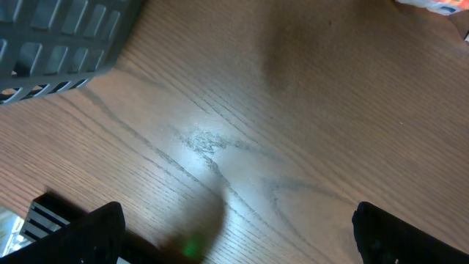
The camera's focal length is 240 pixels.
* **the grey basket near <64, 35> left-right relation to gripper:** left
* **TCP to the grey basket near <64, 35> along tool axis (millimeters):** 98
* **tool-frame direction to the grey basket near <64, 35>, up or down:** up
